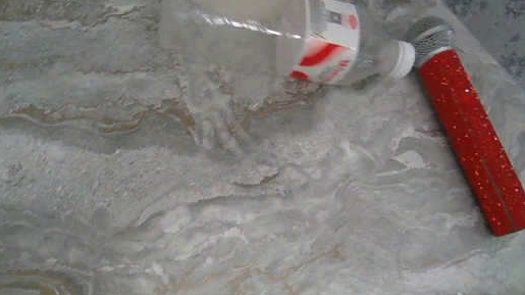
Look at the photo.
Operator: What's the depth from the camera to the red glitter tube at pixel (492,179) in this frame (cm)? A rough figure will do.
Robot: 37 centimeters
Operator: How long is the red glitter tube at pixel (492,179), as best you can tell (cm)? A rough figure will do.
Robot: 18 centimeters
